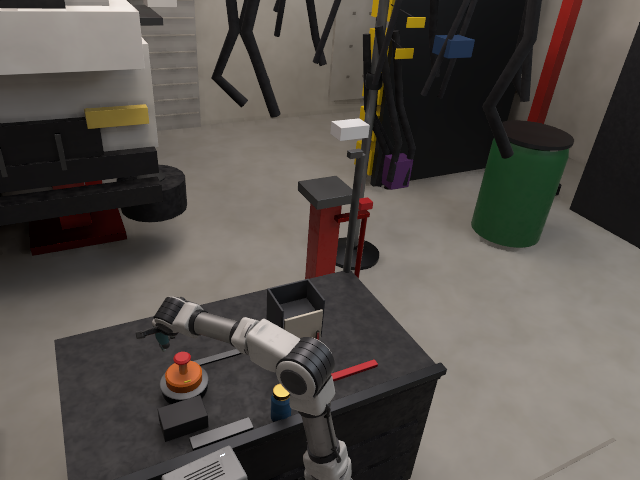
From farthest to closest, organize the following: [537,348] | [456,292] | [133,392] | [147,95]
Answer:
[456,292], [537,348], [147,95], [133,392]

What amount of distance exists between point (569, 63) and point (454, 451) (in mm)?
5303

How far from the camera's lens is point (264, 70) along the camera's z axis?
280.6cm

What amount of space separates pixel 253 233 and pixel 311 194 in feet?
5.008

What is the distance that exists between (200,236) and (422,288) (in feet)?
6.046

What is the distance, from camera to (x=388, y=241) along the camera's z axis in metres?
4.357

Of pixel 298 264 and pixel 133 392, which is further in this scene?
pixel 298 264

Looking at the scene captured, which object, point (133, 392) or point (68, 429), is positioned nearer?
point (68, 429)

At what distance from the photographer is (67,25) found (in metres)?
2.423

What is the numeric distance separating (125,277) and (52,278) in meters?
0.495

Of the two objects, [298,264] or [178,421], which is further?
[298,264]

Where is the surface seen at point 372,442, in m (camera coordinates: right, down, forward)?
(0.203, 0.783, 1.968)

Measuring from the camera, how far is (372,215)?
4.729 meters

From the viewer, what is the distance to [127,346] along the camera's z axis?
6.353 feet

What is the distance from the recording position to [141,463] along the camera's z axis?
1533 millimetres

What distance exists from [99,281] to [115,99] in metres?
1.349

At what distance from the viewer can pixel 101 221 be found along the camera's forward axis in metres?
4.164

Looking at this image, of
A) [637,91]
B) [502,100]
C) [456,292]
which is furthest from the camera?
[502,100]

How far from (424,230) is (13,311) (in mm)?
3230

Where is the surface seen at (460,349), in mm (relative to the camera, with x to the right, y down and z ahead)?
(907, 707, 3287)

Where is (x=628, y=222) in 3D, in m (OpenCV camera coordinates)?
(2.794, -0.158, 4.608)

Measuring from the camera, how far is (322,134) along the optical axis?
6.446 metres

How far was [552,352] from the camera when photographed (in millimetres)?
3325
